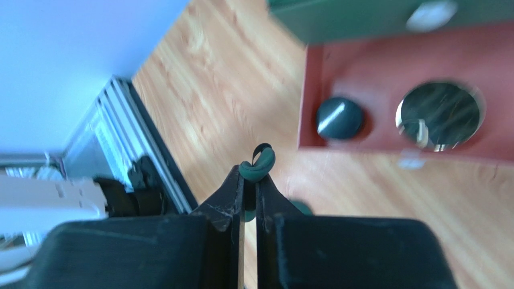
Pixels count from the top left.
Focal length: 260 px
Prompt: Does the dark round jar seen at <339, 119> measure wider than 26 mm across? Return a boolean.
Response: True

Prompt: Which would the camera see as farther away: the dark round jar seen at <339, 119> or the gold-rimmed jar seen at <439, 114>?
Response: dark round jar

